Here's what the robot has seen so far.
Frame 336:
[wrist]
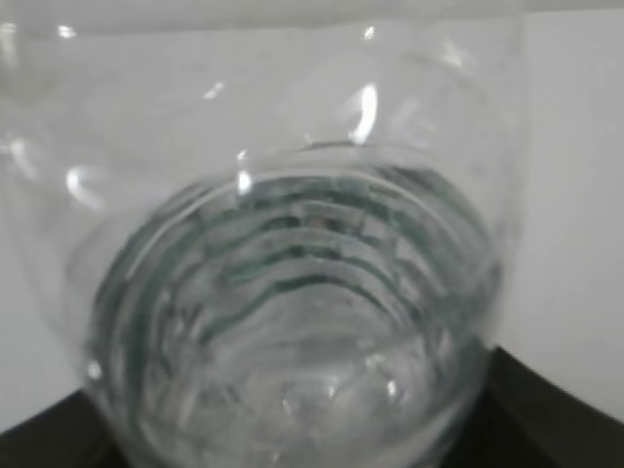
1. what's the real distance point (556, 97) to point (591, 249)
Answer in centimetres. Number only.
11.2
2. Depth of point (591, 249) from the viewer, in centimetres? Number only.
17.4
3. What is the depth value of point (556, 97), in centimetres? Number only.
25.3
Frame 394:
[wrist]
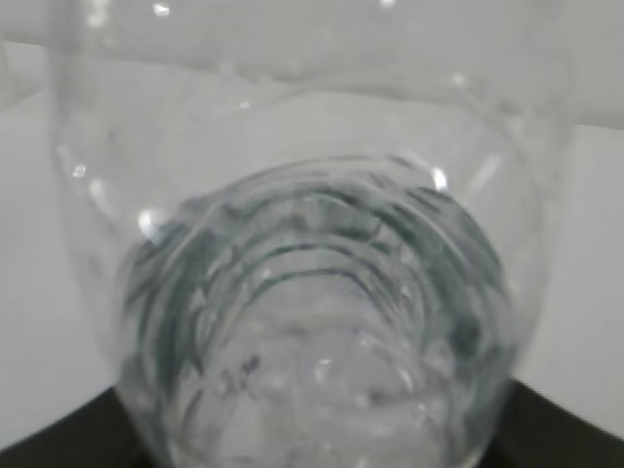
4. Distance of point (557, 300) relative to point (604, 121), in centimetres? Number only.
24.0
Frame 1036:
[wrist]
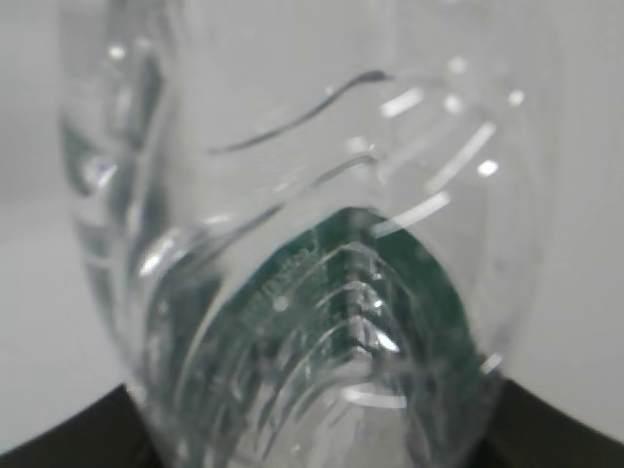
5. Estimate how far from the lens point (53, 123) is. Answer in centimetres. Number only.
29.0
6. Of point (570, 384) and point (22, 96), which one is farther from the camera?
point (570, 384)
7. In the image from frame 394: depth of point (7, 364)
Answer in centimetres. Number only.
23.3
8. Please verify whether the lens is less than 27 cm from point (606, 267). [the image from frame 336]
Yes.
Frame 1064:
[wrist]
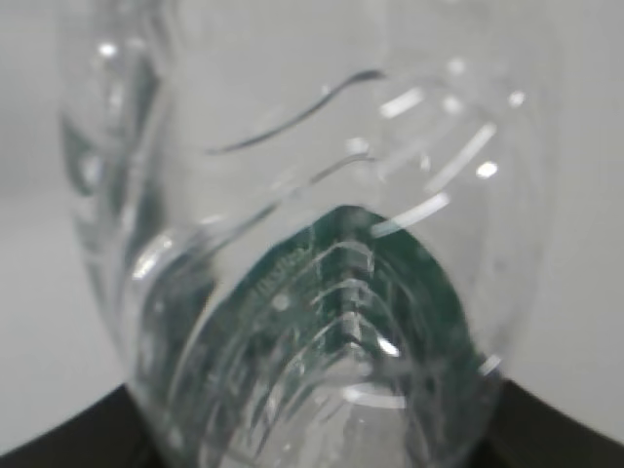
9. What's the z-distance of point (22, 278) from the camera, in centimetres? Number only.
30.2
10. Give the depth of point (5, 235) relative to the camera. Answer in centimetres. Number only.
28.4
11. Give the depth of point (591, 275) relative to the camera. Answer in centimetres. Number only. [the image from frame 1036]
33.4
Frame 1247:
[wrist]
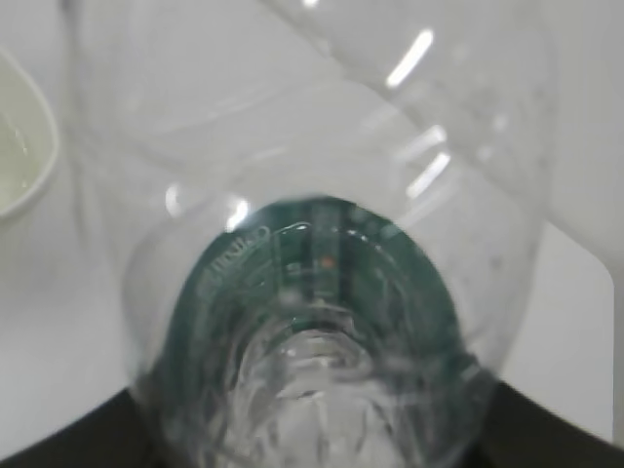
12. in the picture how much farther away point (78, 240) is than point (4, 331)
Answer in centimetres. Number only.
5.3
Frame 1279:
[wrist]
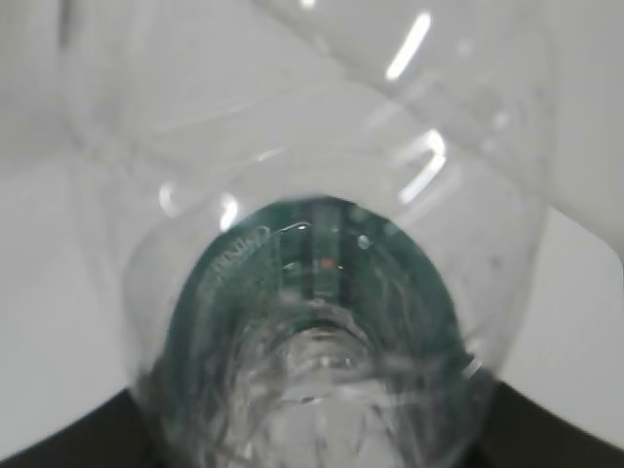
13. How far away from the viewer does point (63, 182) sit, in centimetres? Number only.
34.5
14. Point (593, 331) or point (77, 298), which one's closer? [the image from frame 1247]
point (77, 298)
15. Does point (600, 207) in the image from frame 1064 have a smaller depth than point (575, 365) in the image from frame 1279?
Yes.
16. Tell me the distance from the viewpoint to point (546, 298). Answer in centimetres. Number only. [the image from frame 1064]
34.0
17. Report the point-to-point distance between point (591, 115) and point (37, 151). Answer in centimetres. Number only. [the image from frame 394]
46.9
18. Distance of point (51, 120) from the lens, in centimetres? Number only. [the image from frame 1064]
29.1
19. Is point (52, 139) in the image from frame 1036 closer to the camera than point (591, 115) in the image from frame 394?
Yes.
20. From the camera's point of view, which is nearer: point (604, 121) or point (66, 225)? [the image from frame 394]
point (66, 225)
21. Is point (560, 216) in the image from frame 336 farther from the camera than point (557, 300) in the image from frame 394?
No.
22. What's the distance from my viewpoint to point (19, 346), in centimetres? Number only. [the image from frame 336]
20.1
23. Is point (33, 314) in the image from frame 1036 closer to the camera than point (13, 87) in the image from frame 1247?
Yes.
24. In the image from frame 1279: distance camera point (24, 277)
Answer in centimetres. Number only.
29.9
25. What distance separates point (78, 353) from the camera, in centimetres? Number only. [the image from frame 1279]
28.7
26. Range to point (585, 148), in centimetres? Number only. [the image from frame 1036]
35.2
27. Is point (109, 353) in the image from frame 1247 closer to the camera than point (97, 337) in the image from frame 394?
No.
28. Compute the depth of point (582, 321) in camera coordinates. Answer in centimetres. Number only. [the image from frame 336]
15.3
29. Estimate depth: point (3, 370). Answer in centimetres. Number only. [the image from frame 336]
19.3
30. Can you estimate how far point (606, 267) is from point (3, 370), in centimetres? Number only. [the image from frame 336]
23.1
